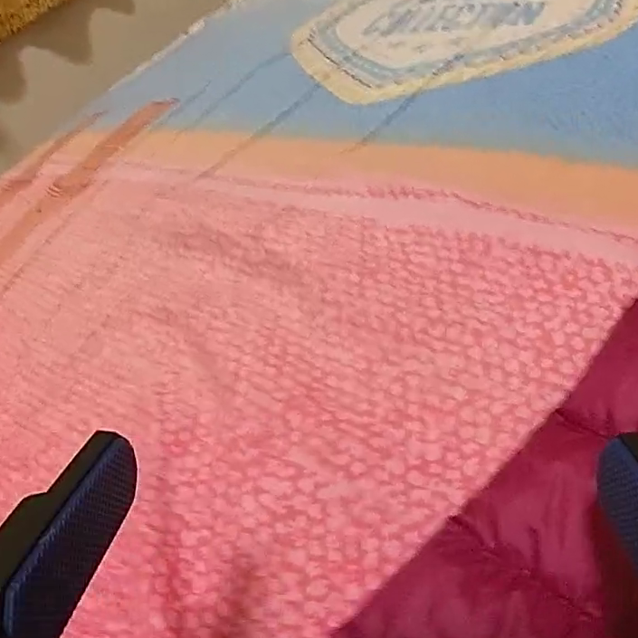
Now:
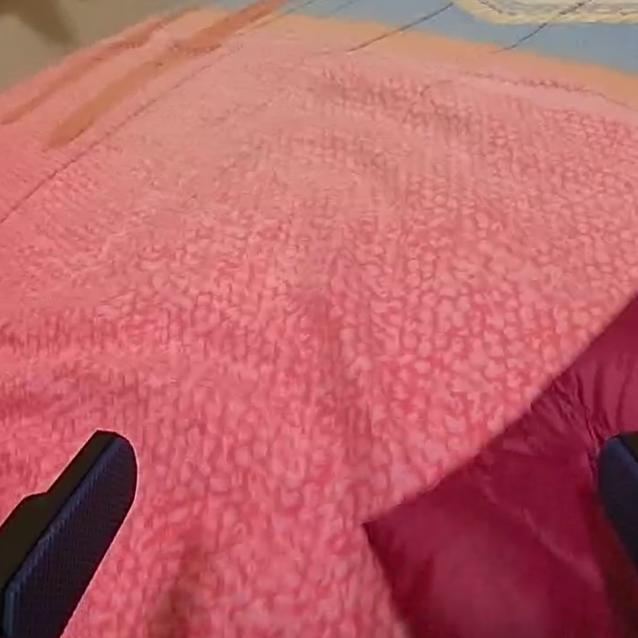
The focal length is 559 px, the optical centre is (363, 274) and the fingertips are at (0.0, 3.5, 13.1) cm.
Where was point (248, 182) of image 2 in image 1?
[92, 372]
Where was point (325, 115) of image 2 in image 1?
[165, 276]
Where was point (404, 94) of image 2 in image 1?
[240, 240]
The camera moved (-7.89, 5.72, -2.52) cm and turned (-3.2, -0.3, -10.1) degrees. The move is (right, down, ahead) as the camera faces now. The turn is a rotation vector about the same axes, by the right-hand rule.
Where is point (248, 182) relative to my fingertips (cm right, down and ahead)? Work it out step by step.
Match in image 1: (92, 372)
Lens distortion: too large to triangulate
Depth by eye ≈ 27.4 cm
Right of the camera ≈ -5.8 cm
Down from the camera ≈ -4.6 cm
From the fingertips = (right, down, depth) - fingertips = (-5.8, -4.6, 27.4) - (0.0, 3.5, 13.1) = (-5.8, -8.1, 14.3) cm
If I closed now, would that point be between the fingertips? no
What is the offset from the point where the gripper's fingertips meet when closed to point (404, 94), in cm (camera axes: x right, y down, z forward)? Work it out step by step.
Match in image 1: (240, 240)
Lens distortion: small
Corrected for the turn = (240, 240) rotated by (3.2, 0.3, 10.1) degrees = (253, 188)
Disparity in x = 253 - 404 = -151 px
Pixels from centre = 253 - 363 = -110 px
Depth = (focal length × move right - pixels from centre × move ahead) / disparity = (559 × (-7.89) - (-110) × (-2.52)) / (-151) = (-4410.51 - 277.2) / (-151) = -4687.71 / (-151) = 31.0 cm
Right of the camera ≈ 2.4 cm
Down from the camera ≈ -10.4 cm
From the fingertips = (right, down, depth) - fingertips = (2.4, -10.4, 31.0) - (0.0, 3.5, 13.1) = (2.4, -13.9, 17.9) cm
If I closed now, would that point be between the fingertips? no
